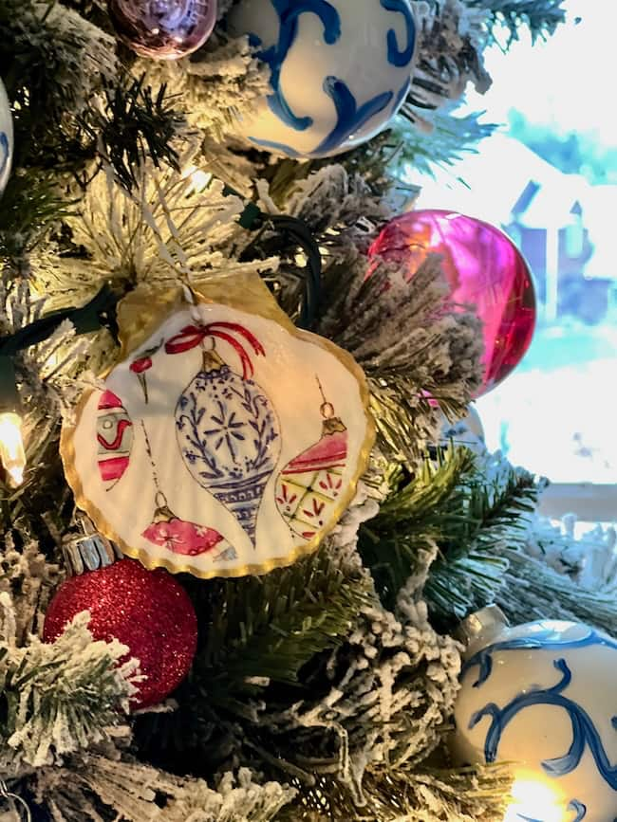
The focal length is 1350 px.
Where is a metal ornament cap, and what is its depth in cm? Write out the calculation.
Location: (89, 550)
Endpoints: (63, 554), (117, 546)
Size in pixels = √((117 − 63)² + (554 − 546)²) = 55 px
Real size ≈ 1.8 cm
Distance from the camera = focal length × real size / size in pixels = 1350 × 1.8 / 55 = 44.2 cm
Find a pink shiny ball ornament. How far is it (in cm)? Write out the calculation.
Location: (472, 279)
Endpoints: (413, 212), (529, 345)
Size in pixels = √((529 − 413)² + (345 − 212)²) = 176 px
Real size ≈ 7.1 cm
Distance from the camera = focal length × real size / size in pixels = 1350 × 7.1 / 176 = 54.5 cm
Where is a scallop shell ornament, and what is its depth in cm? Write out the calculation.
Location: (221, 432)
Endpoints: (107, 535), (327, 341)
Size in pixels = √((327 − 107)² + (535 − 341)²) = 293 px
Real size ≈ 9.5 cm
Distance from the camera = focal length × real size / size in pixels = 1350 × 9.5 / 293 = 43.8 cm
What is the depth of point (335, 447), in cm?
44.3
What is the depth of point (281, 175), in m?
0.530
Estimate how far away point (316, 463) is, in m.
0.444
